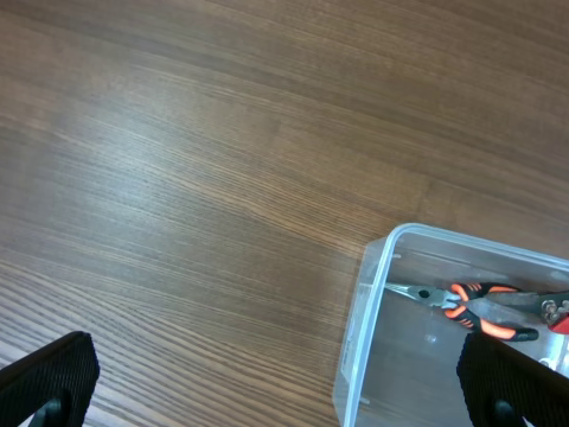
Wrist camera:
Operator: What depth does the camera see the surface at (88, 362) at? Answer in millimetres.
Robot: That's 92 millimetres.
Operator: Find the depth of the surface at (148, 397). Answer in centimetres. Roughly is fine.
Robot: About 35 centimetres from the camera.
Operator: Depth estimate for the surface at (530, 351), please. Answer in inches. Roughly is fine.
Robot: The surface at (530, 351) sits about 15 inches away.
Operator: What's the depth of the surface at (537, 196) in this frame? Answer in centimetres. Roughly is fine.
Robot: Around 40 centimetres.
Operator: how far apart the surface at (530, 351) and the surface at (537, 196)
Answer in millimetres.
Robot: My estimate is 157 millimetres.
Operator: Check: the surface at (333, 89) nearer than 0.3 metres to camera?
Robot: no
